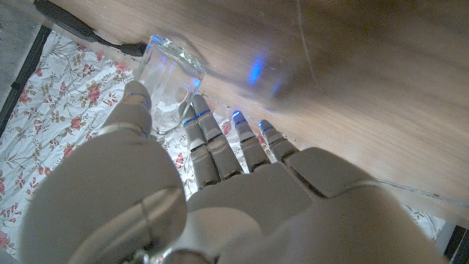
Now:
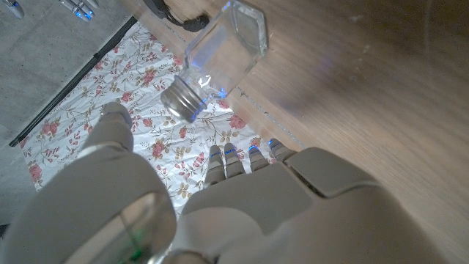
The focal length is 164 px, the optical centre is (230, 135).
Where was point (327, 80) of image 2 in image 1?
[269, 94]
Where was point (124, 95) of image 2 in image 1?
[72, 122]
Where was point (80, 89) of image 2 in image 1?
[12, 132]
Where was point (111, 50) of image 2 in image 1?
[32, 75]
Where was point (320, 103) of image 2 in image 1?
[269, 104]
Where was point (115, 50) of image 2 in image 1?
[38, 73]
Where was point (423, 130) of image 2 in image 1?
[336, 121]
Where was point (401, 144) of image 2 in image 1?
[328, 127]
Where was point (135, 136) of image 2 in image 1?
hidden
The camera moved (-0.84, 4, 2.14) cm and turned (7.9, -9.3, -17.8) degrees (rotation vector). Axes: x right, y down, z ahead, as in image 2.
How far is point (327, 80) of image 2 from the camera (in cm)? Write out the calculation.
Same point in image 1: (269, 94)
Lens distortion: small
Corrected for the turn = (269, 94) rotated by (-7.9, 9.3, 17.8) degrees = (305, 134)
Parallax in y = 134 - 80 = 54 px
Pixels from centre = 134 - 135 = -1 px
Depth = (focal length × move down - pixels from centre × move ahead) / parallax = (164 × 4 - (-1) × 2.14) / 54 = (656 - (-2.14)) / 54 = 658.14 / 54 = 12.2 cm
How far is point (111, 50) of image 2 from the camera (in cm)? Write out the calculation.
Same point in image 1: (32, 75)
Lens distortion: small, but non-square pixels can throw off triangulation
Depth ≈ 82.0 cm
